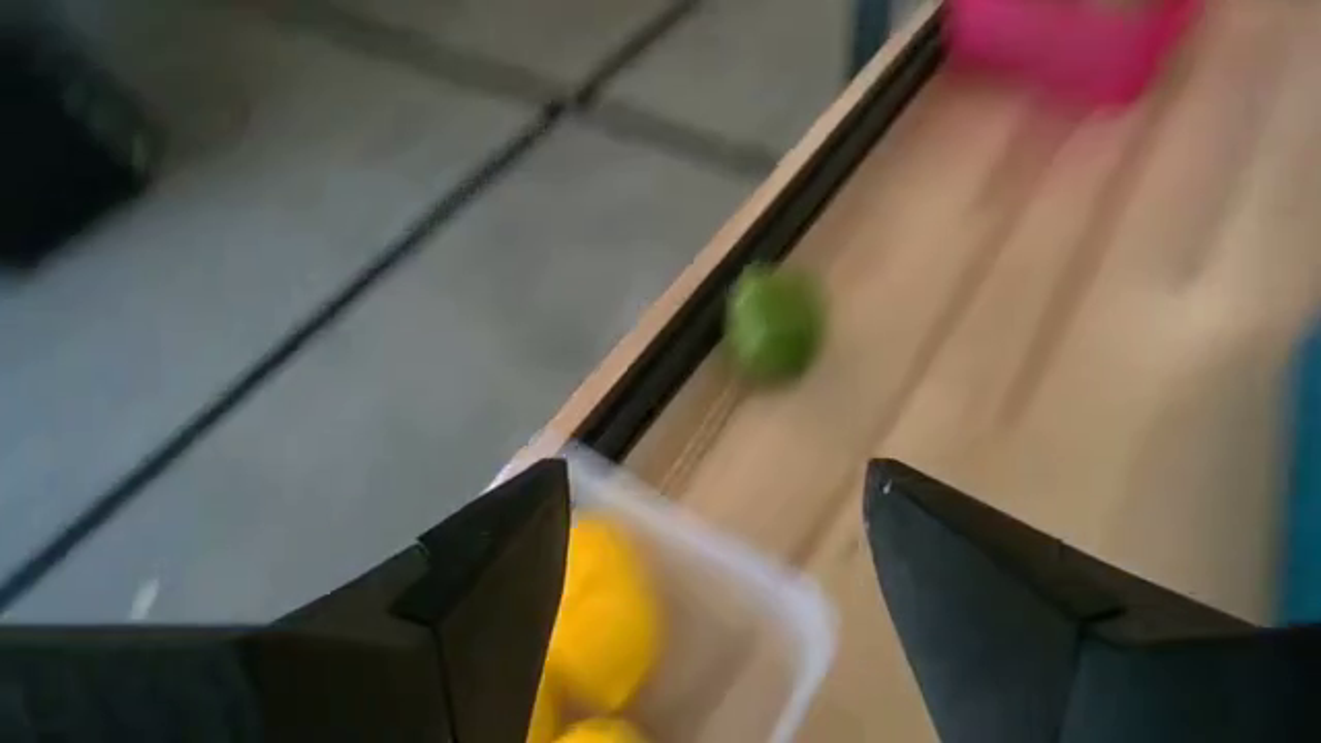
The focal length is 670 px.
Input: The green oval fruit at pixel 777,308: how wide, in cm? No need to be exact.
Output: 4
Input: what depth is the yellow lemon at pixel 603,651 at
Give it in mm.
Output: 222
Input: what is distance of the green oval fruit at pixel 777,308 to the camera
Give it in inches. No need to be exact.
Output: 12
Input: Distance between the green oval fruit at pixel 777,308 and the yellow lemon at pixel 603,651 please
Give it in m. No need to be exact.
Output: 0.16
